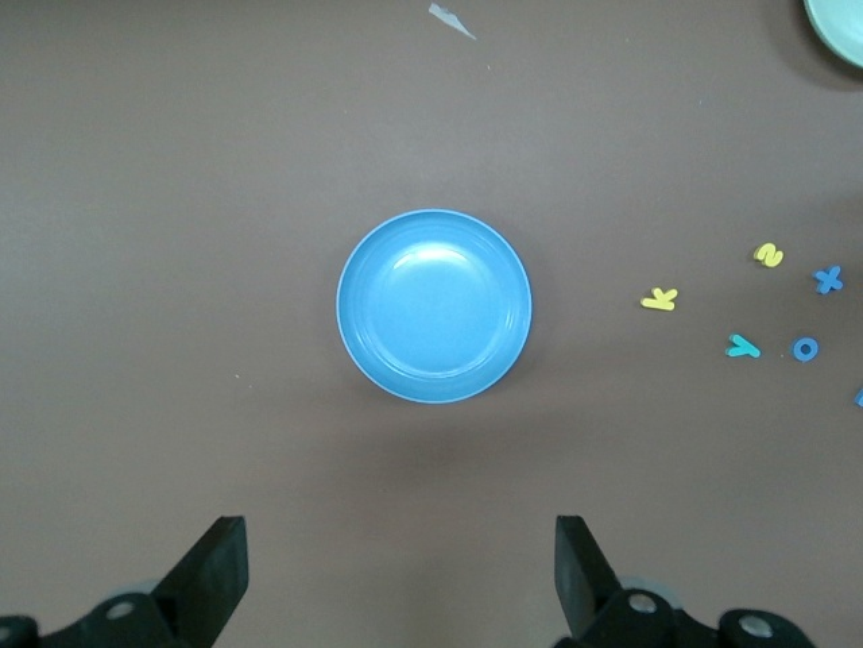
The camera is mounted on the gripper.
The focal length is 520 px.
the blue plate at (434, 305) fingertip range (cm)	39
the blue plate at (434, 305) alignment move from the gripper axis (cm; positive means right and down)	(1, -5)
